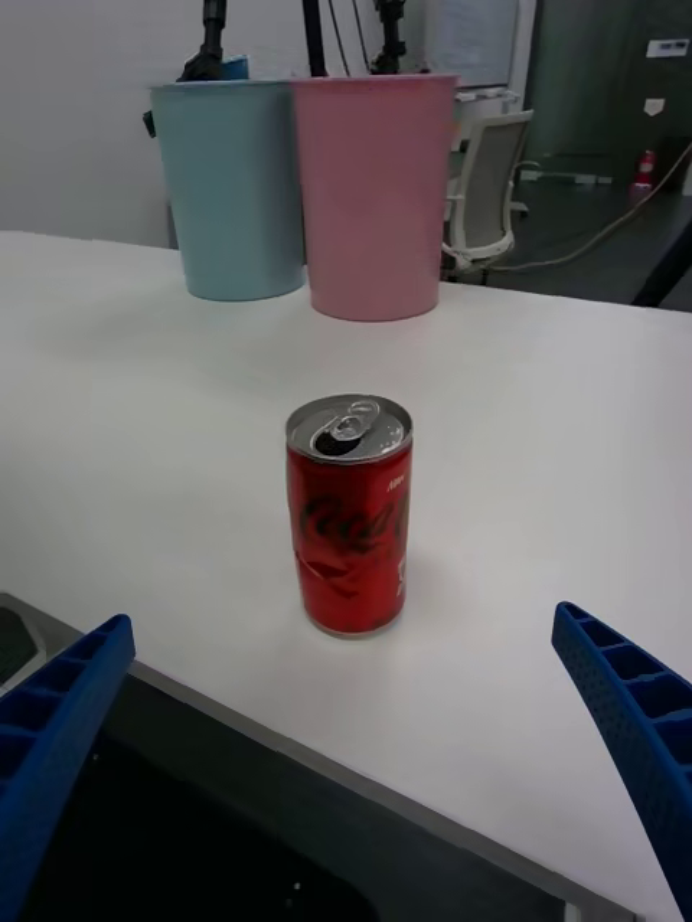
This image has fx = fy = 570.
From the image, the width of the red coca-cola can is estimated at 0.05 m.
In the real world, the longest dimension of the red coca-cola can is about 0.11 m.
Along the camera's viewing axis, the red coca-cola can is 0.22 m out.
